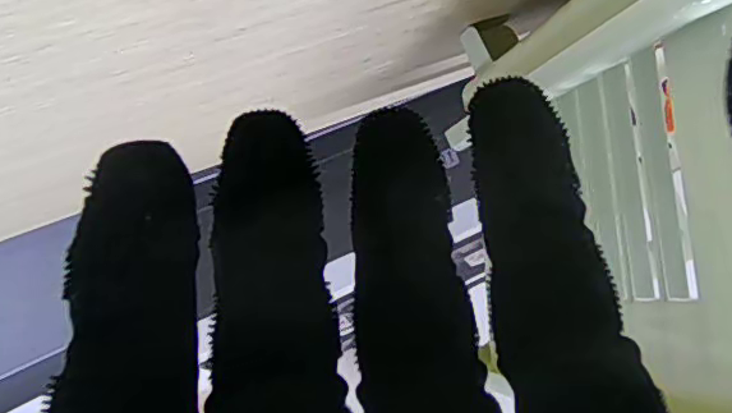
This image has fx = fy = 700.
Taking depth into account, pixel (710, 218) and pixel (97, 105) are 10 inches apart.
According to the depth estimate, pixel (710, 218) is 9 inches from the camera.
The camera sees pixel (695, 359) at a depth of 10 inches.
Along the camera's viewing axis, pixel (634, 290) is 11 inches out.
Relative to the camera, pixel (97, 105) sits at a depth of 12 inches.
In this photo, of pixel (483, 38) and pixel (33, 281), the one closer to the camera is pixel (483, 38).
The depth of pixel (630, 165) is 11 inches.
